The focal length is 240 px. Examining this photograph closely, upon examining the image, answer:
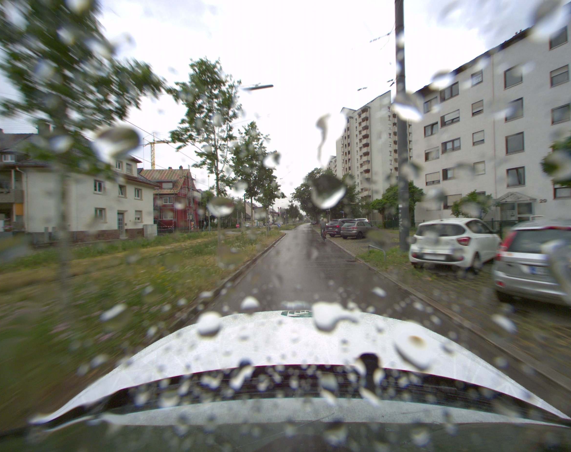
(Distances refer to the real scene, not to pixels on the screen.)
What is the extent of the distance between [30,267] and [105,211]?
698 inches

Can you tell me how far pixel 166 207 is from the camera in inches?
1637

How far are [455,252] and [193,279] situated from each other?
646 cm

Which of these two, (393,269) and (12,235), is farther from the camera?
(12,235)

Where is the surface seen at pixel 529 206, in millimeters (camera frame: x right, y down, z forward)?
(19378, -1489, 17690)

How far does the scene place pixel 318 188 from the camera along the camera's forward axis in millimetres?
56884

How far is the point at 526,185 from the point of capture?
1775 cm

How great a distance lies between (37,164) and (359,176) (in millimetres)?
71596

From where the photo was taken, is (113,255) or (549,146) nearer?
(549,146)

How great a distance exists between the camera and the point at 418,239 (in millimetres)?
6794

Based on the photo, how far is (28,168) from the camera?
21.5m

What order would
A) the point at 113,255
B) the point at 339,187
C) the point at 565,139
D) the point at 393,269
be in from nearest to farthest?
the point at 393,269
the point at 565,139
the point at 113,255
the point at 339,187

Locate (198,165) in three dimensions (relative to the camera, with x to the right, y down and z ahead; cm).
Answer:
(-288, -200, 795)

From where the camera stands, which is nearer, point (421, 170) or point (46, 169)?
point (46, 169)

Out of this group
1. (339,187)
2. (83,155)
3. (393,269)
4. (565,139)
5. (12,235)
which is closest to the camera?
(83,155)

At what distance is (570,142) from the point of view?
7.27 m

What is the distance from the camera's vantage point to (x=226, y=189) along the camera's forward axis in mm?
8867

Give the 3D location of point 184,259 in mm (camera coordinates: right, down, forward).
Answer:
(-3505, 1145, 8441)

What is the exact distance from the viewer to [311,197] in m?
59.6

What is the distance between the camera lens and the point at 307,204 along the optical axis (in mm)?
62537

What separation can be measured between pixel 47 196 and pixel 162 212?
68.5 ft

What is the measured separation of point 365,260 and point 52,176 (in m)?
27.6

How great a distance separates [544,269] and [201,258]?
8147 mm
